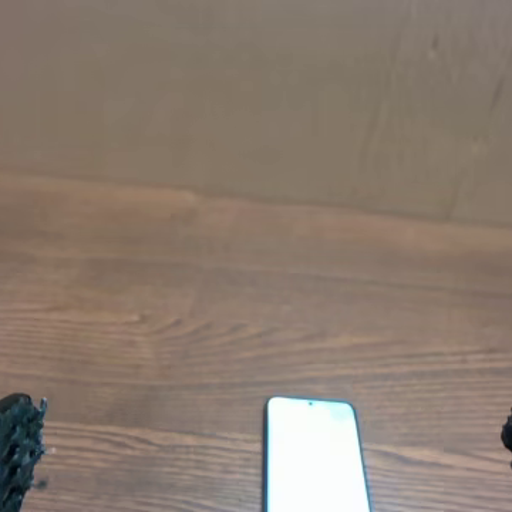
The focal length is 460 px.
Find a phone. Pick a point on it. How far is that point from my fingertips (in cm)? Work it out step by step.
Where the fingertips would meet: at (258, 420), depth ≈ 9.5 cm
Phone: at (313, 448), depth ≈ 35.8 cm
Ahead = object depth - fingertip depth = 35.8 - 9.5 = 26.3 cm
Right of the fingertips ≈ 4.0 cm
Down from the fingertips ≈ 11.5 cm
Straight-line distance = √(ahead² + right² + down²) = √(26.3² + 4.0² + 11.5²) = 29.0 cm
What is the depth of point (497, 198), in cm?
66.6
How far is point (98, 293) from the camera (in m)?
0.47
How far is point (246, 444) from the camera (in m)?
0.36
